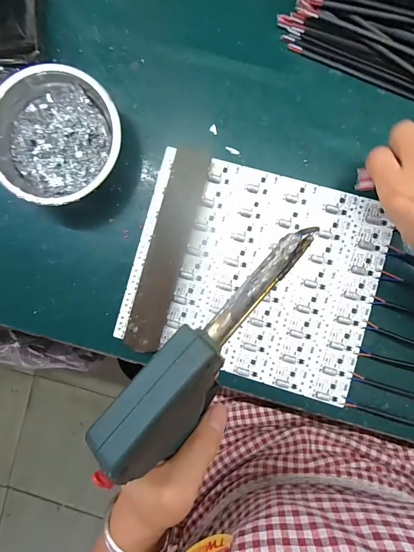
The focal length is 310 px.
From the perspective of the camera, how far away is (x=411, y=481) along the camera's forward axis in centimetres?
33.5

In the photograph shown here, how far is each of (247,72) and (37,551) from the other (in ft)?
4.98

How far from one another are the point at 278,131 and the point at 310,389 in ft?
0.85

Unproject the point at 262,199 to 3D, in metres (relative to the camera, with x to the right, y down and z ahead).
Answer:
(0.056, -0.077, 0.313)

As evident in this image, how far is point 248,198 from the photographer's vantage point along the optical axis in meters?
0.31

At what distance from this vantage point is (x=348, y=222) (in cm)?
30.7

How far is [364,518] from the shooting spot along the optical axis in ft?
0.71

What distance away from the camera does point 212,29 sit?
1.054 ft

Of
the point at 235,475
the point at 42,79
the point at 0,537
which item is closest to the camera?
the point at 42,79

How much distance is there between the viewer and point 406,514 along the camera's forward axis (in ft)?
0.72

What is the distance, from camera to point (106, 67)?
32.9 cm

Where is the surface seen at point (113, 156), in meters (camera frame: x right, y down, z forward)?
(-0.089, -0.113, 0.293)

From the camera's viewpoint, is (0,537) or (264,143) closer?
(264,143)

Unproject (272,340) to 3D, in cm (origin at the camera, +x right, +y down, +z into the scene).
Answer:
(6.5, 6.4, 30.9)

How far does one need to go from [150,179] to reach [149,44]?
143 millimetres

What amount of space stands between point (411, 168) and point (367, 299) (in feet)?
0.41

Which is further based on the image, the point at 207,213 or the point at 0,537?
the point at 0,537

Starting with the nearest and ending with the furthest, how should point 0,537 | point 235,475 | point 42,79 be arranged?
1. point 42,79
2. point 235,475
3. point 0,537

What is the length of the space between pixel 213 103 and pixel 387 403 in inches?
13.52

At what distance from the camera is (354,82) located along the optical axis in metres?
0.31

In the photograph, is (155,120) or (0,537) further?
(0,537)

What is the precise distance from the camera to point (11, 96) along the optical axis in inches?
11.85

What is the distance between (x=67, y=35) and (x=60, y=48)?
17mm
